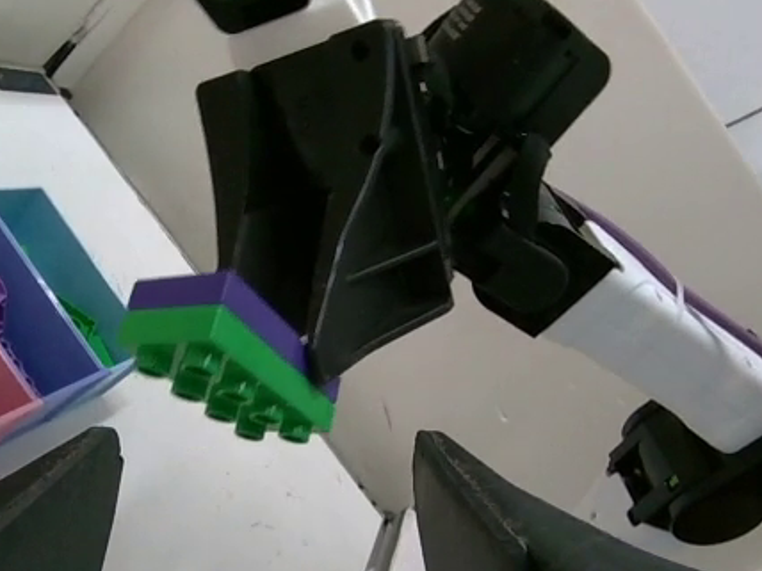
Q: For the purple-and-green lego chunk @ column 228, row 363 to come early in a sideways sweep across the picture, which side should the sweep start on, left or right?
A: left
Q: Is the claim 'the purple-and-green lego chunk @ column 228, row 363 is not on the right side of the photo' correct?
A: yes
